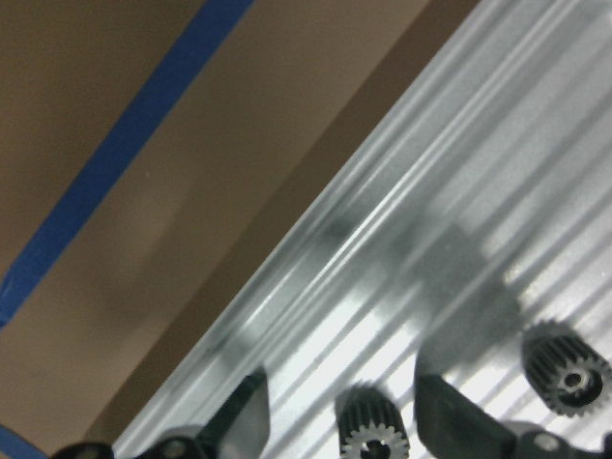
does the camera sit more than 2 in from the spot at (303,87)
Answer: yes
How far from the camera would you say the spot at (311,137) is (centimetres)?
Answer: 12.7 cm
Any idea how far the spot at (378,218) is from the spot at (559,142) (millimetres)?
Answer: 53 mm
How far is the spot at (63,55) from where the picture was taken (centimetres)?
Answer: 12.5 cm
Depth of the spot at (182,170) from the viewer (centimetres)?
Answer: 13.1 cm
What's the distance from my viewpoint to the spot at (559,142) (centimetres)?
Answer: 12.3 cm
